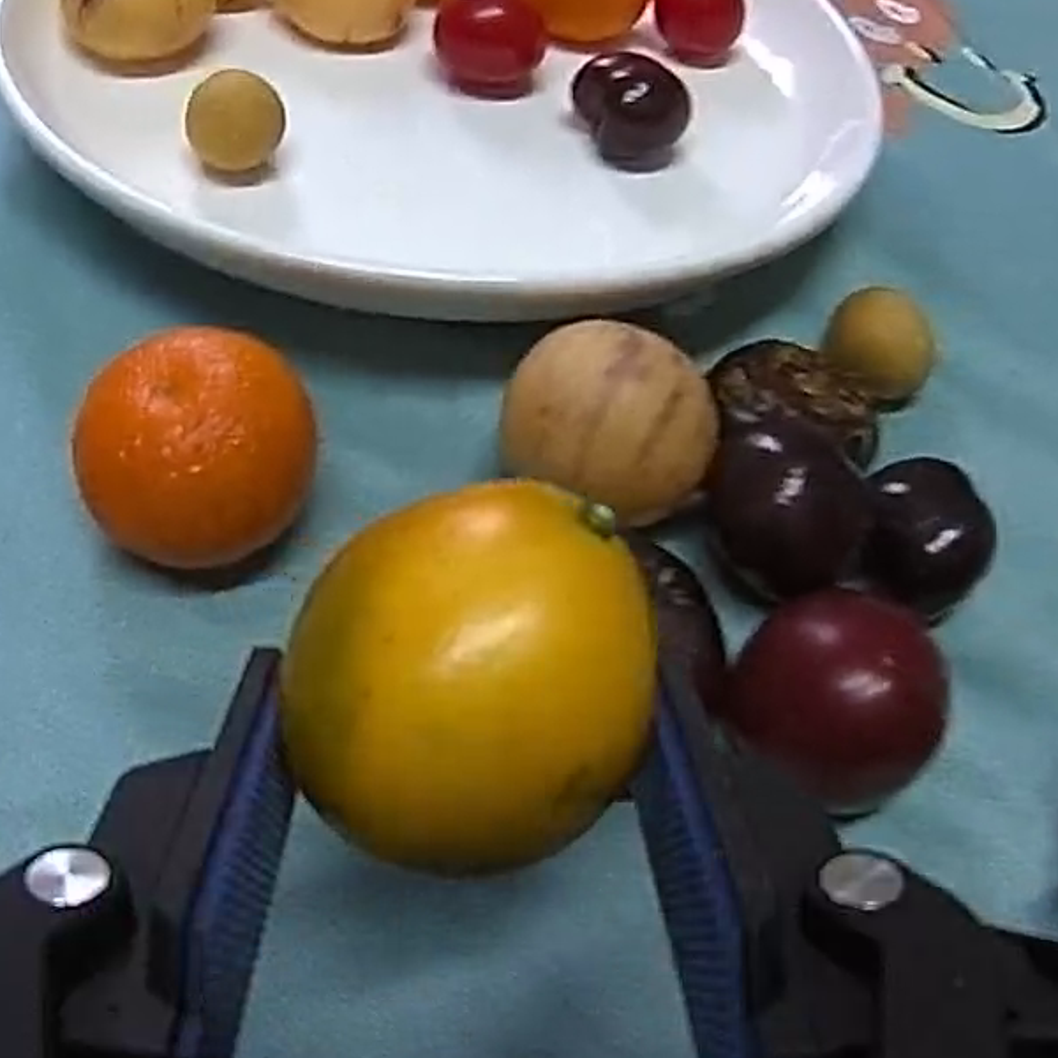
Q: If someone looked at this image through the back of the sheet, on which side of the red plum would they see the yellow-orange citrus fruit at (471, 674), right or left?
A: Right.
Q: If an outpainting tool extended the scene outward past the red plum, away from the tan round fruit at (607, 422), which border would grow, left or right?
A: Right.
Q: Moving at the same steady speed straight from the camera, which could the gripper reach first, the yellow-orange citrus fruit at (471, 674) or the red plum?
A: The yellow-orange citrus fruit.
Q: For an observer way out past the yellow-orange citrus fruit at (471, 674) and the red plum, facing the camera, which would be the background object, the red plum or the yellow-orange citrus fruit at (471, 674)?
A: The yellow-orange citrus fruit.
